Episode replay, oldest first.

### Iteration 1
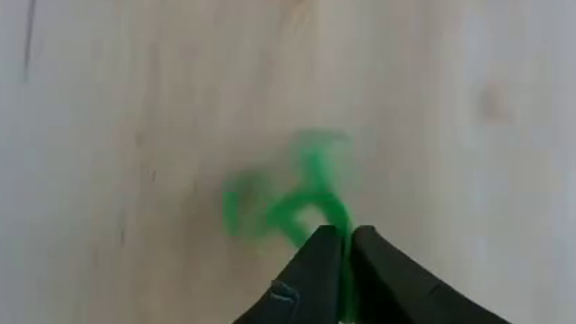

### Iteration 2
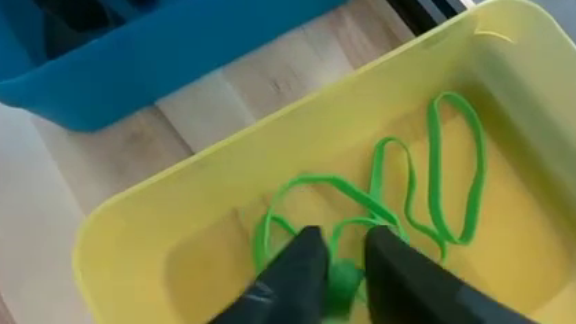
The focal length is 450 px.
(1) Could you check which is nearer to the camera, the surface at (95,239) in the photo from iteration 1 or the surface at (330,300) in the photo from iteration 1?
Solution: the surface at (330,300) in the photo from iteration 1

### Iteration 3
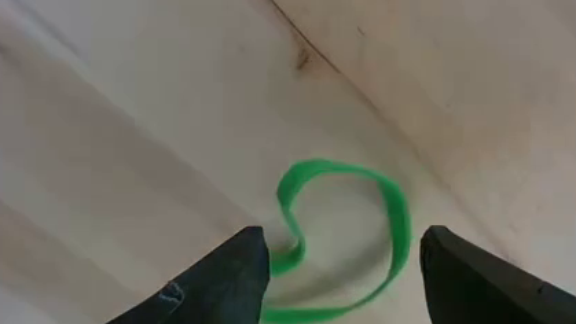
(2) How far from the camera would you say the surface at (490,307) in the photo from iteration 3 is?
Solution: 7.3 cm
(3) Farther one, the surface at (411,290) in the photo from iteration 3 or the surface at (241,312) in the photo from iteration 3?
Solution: the surface at (411,290) in the photo from iteration 3
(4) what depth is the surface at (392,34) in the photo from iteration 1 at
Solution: 13.0 cm
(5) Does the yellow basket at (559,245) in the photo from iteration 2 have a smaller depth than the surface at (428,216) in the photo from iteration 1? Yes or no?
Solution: no
